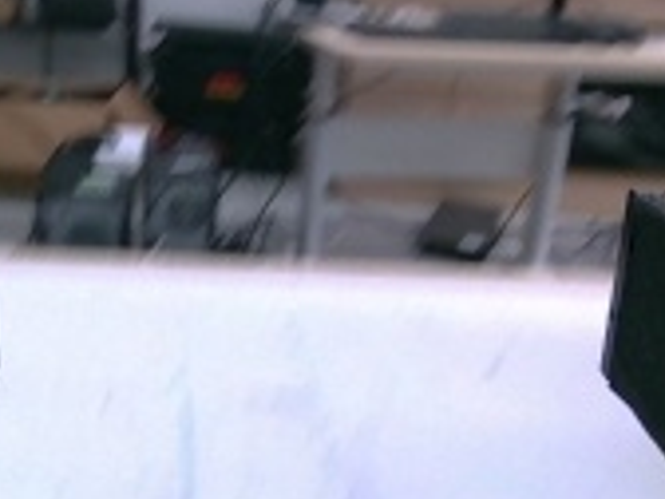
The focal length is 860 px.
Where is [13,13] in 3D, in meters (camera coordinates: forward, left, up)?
(2.771, 1.084, 0.802)

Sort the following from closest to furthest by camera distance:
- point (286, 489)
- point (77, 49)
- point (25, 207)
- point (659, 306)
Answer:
1. point (659, 306)
2. point (286, 489)
3. point (25, 207)
4. point (77, 49)

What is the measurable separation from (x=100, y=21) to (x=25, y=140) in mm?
663

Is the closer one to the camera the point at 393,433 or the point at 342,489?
the point at 342,489

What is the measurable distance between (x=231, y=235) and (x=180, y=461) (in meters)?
1.990

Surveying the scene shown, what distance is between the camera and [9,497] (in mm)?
284

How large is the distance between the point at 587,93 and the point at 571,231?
43.8cm

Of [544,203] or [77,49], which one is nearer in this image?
[544,203]

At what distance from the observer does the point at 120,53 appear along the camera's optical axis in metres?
3.057

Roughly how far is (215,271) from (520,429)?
19.4 cm

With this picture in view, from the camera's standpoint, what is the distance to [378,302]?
1.547 ft

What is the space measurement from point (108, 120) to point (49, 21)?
64.2 centimetres

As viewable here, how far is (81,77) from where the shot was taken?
308.0 centimetres

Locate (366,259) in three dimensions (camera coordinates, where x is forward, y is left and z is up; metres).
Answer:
(2.355, -0.082, -0.023)

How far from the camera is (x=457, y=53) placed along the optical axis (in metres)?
1.486

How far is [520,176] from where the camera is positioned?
2082mm

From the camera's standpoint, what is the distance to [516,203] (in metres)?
2.806

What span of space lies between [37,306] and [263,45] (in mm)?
2424

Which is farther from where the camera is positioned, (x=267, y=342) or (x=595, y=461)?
(x=267, y=342)

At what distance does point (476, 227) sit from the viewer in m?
2.519

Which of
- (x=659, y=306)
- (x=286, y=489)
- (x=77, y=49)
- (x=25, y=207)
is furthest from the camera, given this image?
(x=77, y=49)

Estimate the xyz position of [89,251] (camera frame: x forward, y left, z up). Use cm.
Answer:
(154.8, 45.1, -0.3)

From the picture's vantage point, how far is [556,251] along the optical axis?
2668 millimetres
